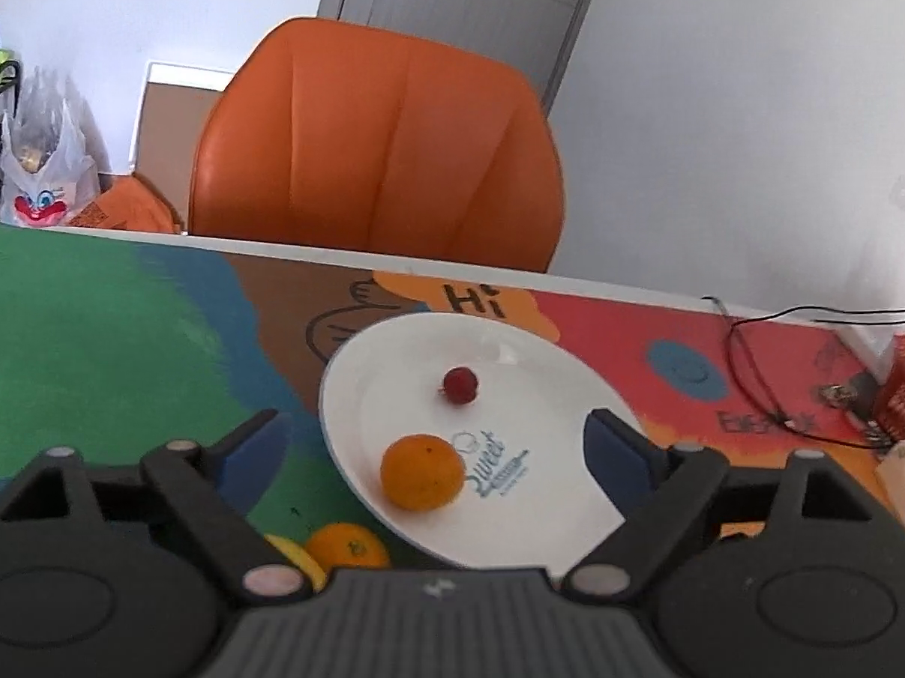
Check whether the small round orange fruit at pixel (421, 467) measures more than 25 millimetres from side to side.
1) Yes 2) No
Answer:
1)
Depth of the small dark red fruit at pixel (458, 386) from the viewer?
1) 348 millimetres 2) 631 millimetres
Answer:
1)
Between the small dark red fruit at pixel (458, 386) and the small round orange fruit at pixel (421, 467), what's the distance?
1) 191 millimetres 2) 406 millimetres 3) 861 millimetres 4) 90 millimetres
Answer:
4)
